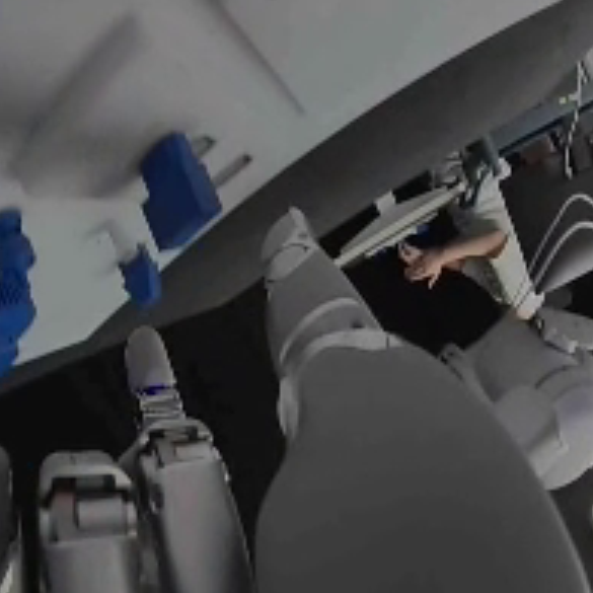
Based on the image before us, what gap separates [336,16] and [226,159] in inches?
2.89

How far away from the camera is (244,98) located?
0.146 m

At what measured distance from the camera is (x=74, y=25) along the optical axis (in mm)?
77

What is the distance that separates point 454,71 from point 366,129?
0.232ft

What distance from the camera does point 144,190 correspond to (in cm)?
15.3

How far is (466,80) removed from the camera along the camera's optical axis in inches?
11.79

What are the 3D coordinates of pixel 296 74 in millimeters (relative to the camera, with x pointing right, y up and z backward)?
(1, 66, -147)

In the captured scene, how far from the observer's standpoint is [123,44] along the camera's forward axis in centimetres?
9.0

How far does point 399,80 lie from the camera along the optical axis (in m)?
0.213

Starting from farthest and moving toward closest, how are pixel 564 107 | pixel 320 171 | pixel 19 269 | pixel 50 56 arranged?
pixel 564 107 > pixel 320 171 > pixel 19 269 > pixel 50 56

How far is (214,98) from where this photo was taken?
0.437 feet

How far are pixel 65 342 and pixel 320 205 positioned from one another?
28.2 centimetres

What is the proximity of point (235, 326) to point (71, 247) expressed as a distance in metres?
1.165

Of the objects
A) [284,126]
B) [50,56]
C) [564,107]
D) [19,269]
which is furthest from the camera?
[564,107]

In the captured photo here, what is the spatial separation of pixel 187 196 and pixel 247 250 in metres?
0.327

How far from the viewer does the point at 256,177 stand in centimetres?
23.4

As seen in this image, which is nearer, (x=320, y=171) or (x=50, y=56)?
(x=50, y=56)

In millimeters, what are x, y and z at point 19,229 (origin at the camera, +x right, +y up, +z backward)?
(-91, 22, -118)

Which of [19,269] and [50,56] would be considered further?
[19,269]

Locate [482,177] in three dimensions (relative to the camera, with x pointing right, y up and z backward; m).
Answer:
(0.612, 0.333, -1.301)

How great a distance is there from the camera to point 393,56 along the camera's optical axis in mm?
178

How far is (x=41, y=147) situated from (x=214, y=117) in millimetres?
62
